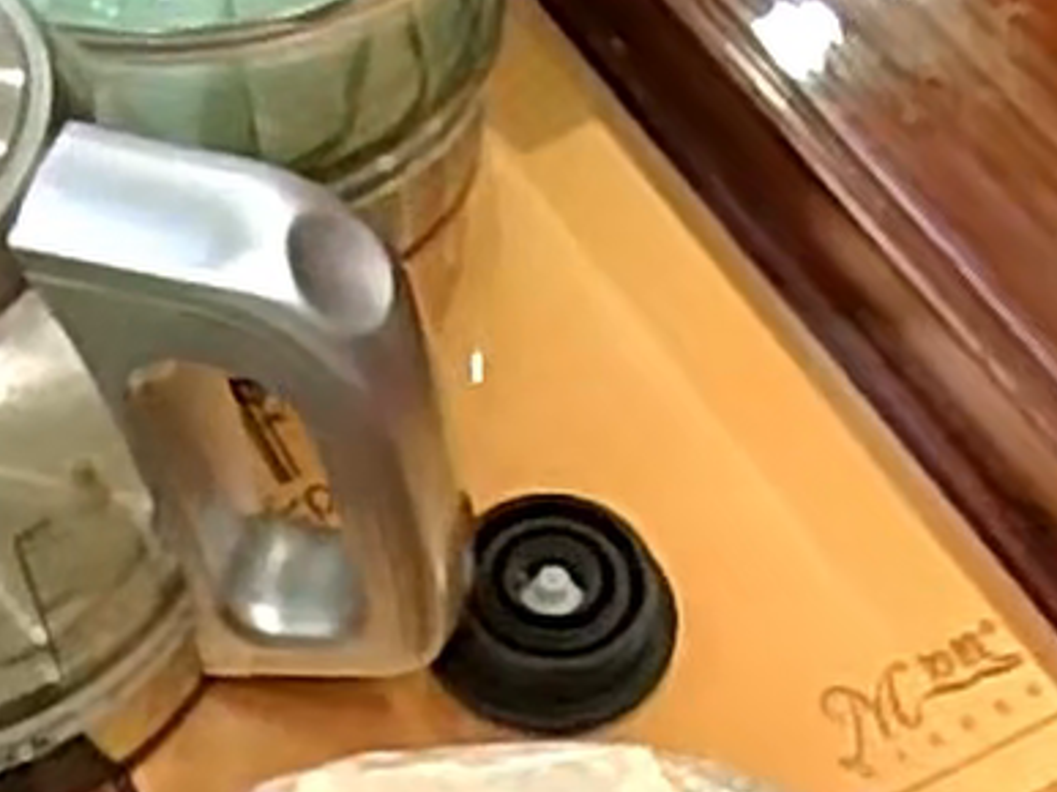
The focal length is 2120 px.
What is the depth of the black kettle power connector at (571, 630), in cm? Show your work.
Edges: (436, 662), (672, 660)
True size ≈ 5.1 cm
Size in the image = sqrt((672 - 436)^2 + (662 - 660)^2) = 236 px
Distance from the camera = focal length * true size / size in the image = 2120 * 5.1 / 236 = 45.8 cm
